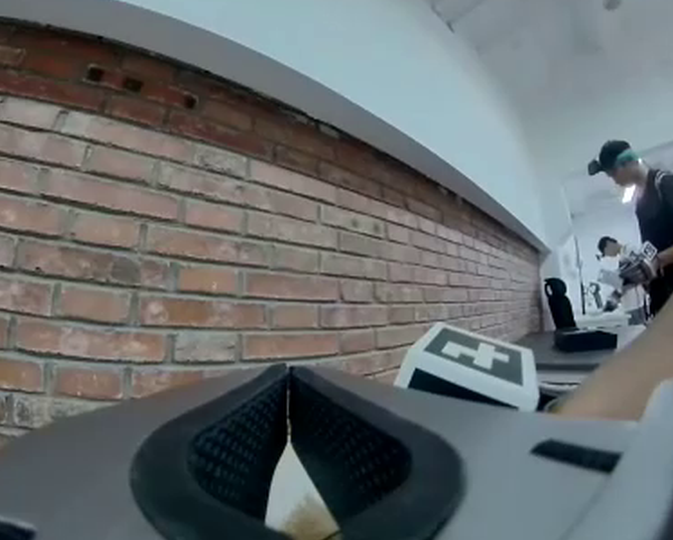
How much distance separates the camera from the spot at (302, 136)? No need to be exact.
25in
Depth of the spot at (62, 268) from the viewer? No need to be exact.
11in
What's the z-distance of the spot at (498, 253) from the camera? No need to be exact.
61in
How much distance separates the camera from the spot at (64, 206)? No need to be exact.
11in
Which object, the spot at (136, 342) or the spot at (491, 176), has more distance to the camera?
the spot at (491, 176)
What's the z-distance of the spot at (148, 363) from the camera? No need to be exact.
14in
